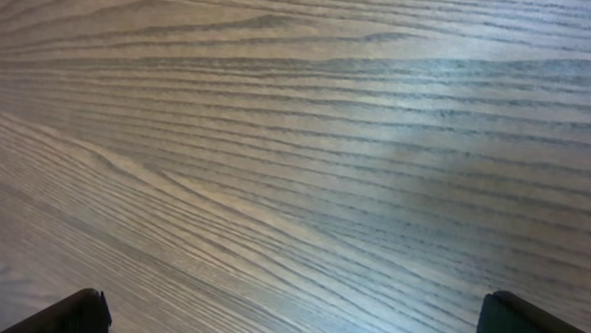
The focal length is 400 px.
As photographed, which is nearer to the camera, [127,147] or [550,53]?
[550,53]

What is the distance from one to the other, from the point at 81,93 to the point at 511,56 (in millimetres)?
309

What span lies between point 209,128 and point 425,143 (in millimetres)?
142

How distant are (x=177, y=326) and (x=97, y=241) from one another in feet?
0.341

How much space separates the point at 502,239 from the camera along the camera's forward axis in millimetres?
203

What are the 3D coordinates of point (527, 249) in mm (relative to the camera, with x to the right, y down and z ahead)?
(116, 41, 199)

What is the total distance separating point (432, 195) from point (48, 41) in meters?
0.328

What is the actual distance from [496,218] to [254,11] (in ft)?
0.593

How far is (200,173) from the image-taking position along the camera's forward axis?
282 mm

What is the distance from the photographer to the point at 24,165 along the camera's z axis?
0.376 m

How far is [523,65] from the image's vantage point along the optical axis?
18.7 centimetres

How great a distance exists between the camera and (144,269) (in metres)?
0.325

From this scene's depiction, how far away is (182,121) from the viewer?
28.2 cm

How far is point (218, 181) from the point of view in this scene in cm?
27.7

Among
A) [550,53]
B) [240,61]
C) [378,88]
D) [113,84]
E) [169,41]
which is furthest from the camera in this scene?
[113,84]

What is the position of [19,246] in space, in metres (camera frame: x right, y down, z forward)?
(-0.282, 0.081, 0.403)

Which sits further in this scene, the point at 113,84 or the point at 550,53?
the point at 113,84

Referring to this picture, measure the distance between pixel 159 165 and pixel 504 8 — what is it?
24.1cm

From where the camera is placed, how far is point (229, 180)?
27.3cm

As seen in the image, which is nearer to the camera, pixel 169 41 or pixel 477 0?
pixel 477 0

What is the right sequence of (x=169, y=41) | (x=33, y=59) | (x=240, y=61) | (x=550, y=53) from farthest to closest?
(x=33, y=59)
(x=169, y=41)
(x=240, y=61)
(x=550, y=53)

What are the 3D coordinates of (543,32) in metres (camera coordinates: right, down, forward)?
(0.113, -0.061, 0.181)

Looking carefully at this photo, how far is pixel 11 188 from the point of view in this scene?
0.391m
